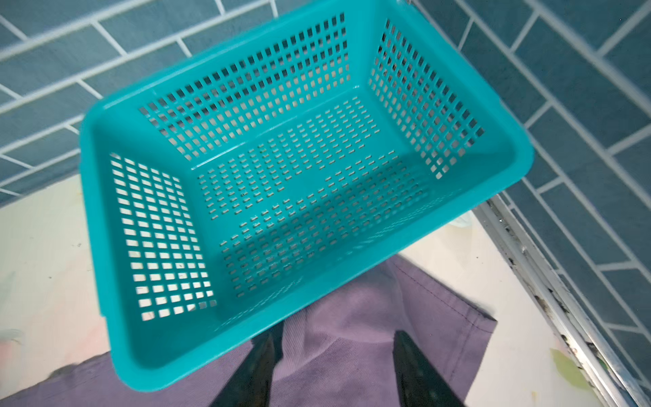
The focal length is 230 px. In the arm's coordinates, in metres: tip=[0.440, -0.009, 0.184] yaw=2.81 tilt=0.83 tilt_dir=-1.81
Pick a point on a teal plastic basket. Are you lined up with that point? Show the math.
Teal plastic basket: pixel (283, 158)
Where the gripper would land if lowered vertically: (344, 317)
Gap right in the picture ≈ -0.078 m
Gap up in the picture ≈ 0.189 m
Picture right, in the arm's axes = (cos(yaw), sin(yaw)) = (cos(2.81), sin(2.81)) = (-0.946, 0.326)
Picture up, in the arm's axes = (-sin(yaw), cos(yaw)) = (-0.326, -0.946)
Move = gap right × picture right + gap up × picture up = -0.078 × (-0.946, 0.326) + 0.189 × (-0.326, -0.946) = (0.012, -0.204) m
New position = tip + move = (0.440, -0.009) + (0.012, -0.204) = (0.452, -0.213) m
Length of the move = √(0.012² + (-0.204)²) = 0.204 m
Lined up (within 0.02 m)? 0.204 ≥ 0.02, so no
